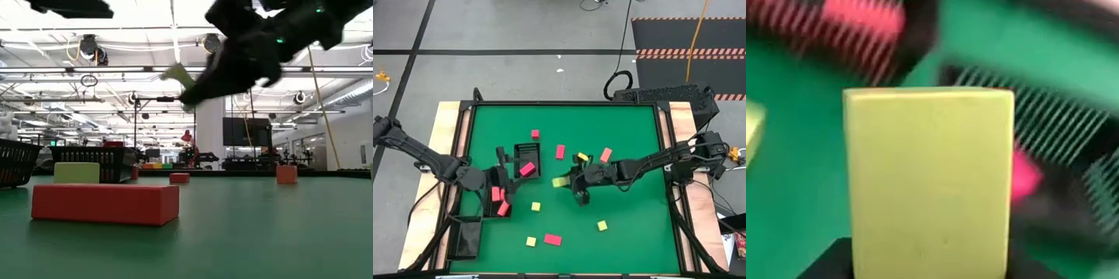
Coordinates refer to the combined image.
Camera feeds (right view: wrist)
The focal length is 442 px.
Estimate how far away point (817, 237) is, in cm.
22.6
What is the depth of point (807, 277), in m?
0.082
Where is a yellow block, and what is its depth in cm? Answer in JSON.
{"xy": [929, 233], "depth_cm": 8.1}
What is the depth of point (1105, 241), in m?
0.230
